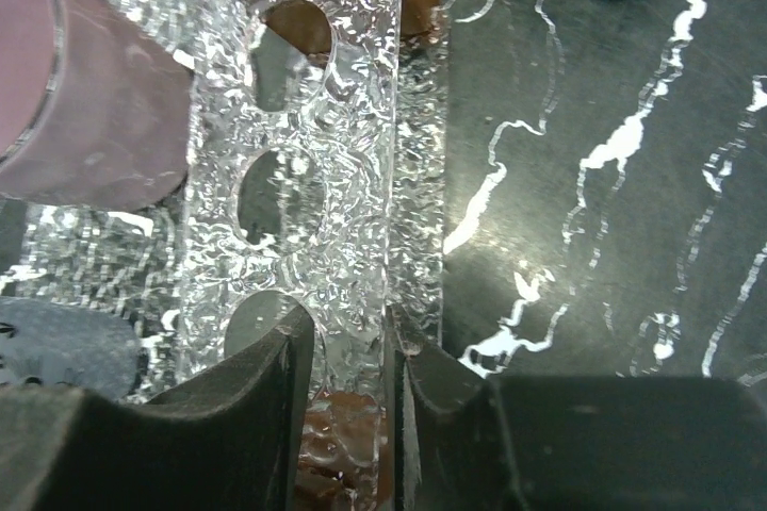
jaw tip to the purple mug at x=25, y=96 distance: 12 centimetres
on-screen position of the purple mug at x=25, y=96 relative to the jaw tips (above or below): above
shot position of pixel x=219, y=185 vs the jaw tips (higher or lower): higher
